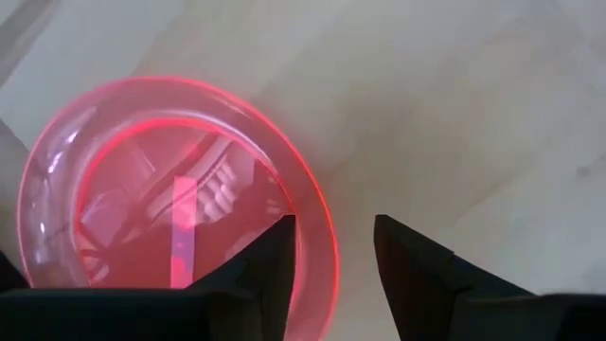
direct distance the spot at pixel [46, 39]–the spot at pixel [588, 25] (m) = 0.228
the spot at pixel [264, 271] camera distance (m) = 0.065
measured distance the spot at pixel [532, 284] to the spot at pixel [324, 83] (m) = 0.120
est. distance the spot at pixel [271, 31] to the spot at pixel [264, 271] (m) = 0.102
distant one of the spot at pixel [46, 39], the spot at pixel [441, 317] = spot at pixel [46, 39]
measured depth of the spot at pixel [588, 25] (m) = 0.108
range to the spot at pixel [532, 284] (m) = 0.125
